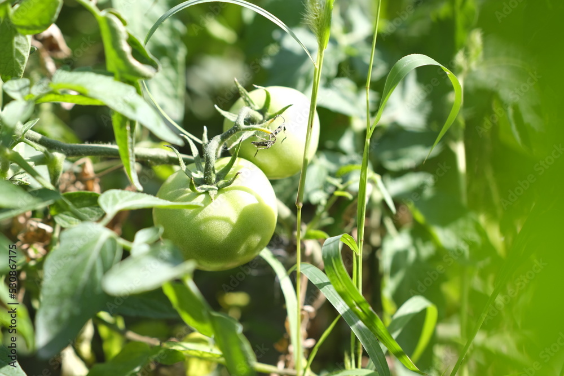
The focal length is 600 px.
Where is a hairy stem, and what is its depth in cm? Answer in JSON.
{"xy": [106, 150], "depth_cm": 31.7}
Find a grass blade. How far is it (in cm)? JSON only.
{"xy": [287, 296], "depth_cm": 31.1}
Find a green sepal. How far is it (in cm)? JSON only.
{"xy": [228, 165], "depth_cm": 30.3}
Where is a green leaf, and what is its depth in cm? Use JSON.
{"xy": [74, 284], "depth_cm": 23.3}
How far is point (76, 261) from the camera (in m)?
0.237
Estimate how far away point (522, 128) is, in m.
0.418
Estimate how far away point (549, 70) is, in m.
0.411
